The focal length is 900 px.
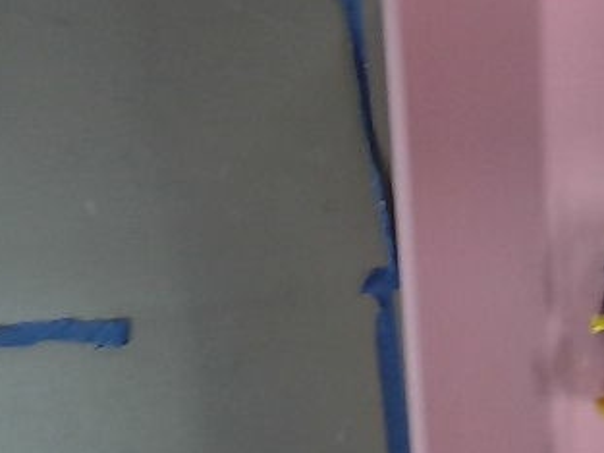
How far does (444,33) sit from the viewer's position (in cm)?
34.7

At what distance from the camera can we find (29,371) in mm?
370

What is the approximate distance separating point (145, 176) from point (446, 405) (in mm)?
153

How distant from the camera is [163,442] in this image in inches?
14.70

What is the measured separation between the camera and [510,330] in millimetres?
361

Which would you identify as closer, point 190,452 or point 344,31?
point 344,31

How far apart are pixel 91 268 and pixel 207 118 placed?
0.075 meters

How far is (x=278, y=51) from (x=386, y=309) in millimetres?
111

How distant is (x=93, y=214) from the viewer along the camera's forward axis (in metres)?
0.362

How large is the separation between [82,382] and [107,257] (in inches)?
2.08

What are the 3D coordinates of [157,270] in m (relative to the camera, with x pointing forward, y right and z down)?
(0.364, -0.057, 0.018)

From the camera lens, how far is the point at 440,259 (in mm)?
358

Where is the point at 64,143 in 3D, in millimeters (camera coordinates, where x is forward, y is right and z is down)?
(358, -91, -32)

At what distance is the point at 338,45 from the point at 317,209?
64mm

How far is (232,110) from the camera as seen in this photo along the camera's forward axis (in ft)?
1.166

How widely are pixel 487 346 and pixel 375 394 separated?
5.1cm

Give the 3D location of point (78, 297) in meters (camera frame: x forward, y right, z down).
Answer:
(0.366, -0.088, 0.029)

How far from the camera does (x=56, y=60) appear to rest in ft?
1.161

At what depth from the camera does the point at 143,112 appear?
0.356m
